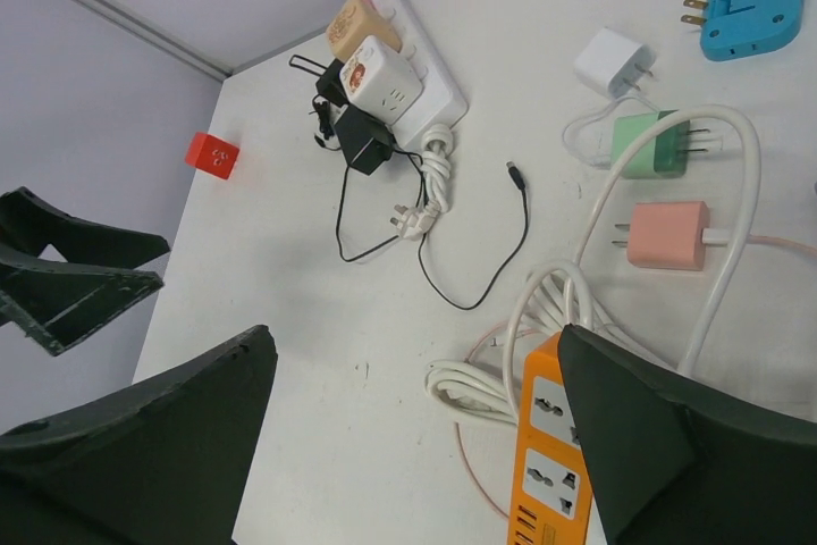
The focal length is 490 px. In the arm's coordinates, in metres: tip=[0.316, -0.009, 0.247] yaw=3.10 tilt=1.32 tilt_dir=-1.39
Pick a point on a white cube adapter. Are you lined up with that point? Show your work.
White cube adapter: at (380, 72)
Spot straight below the gripper: (648, 393)
Error right in the picture ≈ -0.174 m
Error up in the picture ≈ 0.306 m
Picture right, in the arm's axes = (cos(yaw), sin(yaw)) = (cos(3.10), sin(3.10)) = (-0.999, 0.042)
Picture up, in the arm's axes = (-sin(yaw), cos(yaw)) = (-0.042, -0.999)
Move = error right × picture right + error up × picture up = -0.174 × (-0.999, 0.042) + 0.306 × (-0.042, -0.999) = (0.161, -0.313) m
Goal = tip + move = (0.316, -0.009) + (0.161, -0.313) = (0.477, -0.322) m
Distance to move = √(0.161² + (-0.313)²) = 0.352 m
Lined up (within 0.02 m)? 0.352 ≥ 0.02, so no
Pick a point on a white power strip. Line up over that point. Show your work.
White power strip: at (432, 100)
Spot straight below the gripper: (648, 393)
Error right in the picture ≈ -0.153 m
Error up in the picture ≈ 0.296 m
Picture right, in the arm's axes = (cos(yaw), sin(yaw)) = (cos(3.10), sin(3.10)) = (-0.999, 0.042)
Picture up, in the arm's axes = (-sin(yaw), cos(yaw)) = (-0.042, -0.999)
Move = error right × picture right + error up × picture up = -0.153 × (-0.999, 0.042) + 0.296 × (-0.042, -0.999) = (0.140, -0.302) m
Goal = tip + move = (0.316, -0.009) + (0.140, -0.302) = (0.456, -0.311) m
Distance to move = √(0.140² + (-0.302)²) = 0.333 m
Lined up before moving (within 0.02 m)? 0.333 ≥ 0.02, so no
